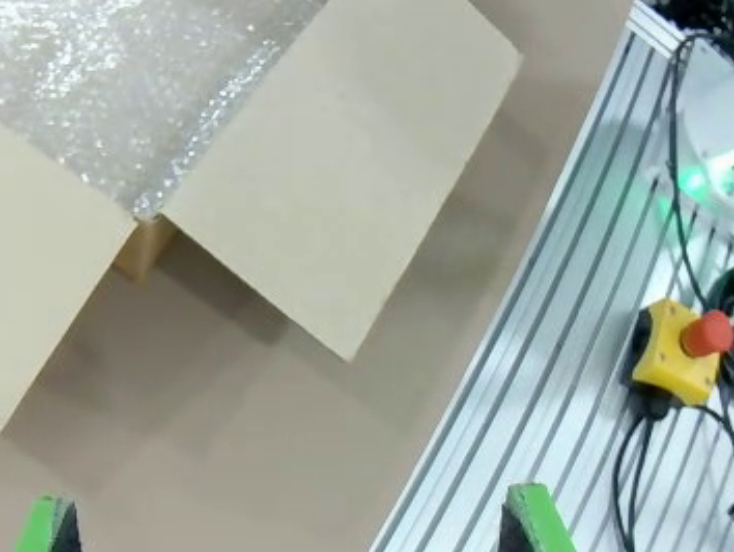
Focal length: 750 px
Query: How far apart, point to point, are pixel (185, 486) and pixel (693, 42)?
[A] 81.3 cm [B] 167.9 cm [C] 715.7 cm [D] 346.7 cm
Result: A
Query: If you stretched a string from pixel (191, 345) straight to pixel (467, 279), how long would it be?
[A] 18.8 cm [B] 8.9 cm [C] 39.7 cm [D] 4.2 cm
Result: A
Query: Please tell me the depth of pixel (710, 372) as seen from the camera.
[A] 65.6 cm [B] 122.6 cm
Result: A
Query: Distance from pixel (164, 154) to pixel (710, 372)?
[A] 9.3 cm [B] 16.5 cm [C] 29.3 cm [D] 52.0 cm
Result: D
Query: Let me know the depth of pixel (61, 9).
[A] 13.0 cm [B] 46.2 cm [C] 19.8 cm [D] 30.2 cm
Result: B
